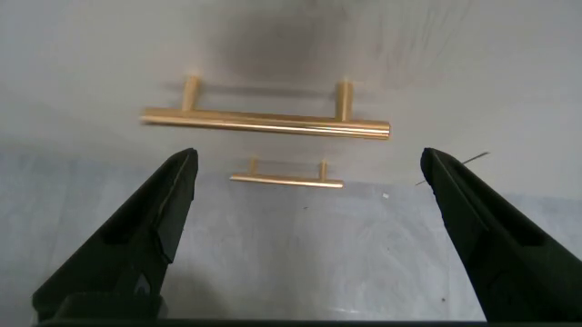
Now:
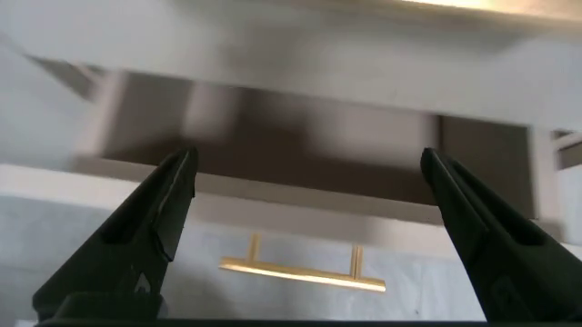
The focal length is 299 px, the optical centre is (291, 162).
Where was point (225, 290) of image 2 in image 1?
[213, 283]
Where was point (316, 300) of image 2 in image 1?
[322, 290]
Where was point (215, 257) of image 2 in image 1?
[200, 246]
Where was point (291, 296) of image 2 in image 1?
[290, 287]
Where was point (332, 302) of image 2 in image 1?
[339, 292]
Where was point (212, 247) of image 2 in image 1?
[196, 235]
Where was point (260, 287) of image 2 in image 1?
[253, 278]
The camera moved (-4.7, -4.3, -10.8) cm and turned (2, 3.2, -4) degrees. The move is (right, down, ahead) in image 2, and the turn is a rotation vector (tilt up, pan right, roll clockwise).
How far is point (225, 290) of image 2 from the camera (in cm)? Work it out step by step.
Match in image 1: (213, 283)
Lens distortion: small
With the camera's turn undone = (213, 283) rotated by (-2, -3.2, 4) degrees = (185, 291)
Parallax in x = 185 - 225 = -40 px
Pixels from centre = 185 - 291 = -106 px
Depth = (focal length * move right - pixels from centre * move ahead) / parallax = (299 * (-4.7) - (-106) * (-10.8)) / (-40) = (-1405.3 - 1144.8) / (-40) = -2550.1 / (-40) = 63.8 cm
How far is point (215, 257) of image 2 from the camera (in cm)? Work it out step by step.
Match in image 1: (200, 246)
Lens distortion: small
With the camera's turn undone = (200, 246) rotated by (-2, -3.2, 4) degrees = (174, 252)
Parallax in x = 174 - 215 = -41 px
Pixels from centre = 174 - 291 = -117 px
Depth = (focal length * move right - pixels from centre * move ahead) / parallax = (299 * (-4.7) - (-117) * (-10.8)) / (-41) = (-1405.3 - 1263.6) / (-41) = -2668.9 / (-41) = 65.1 cm
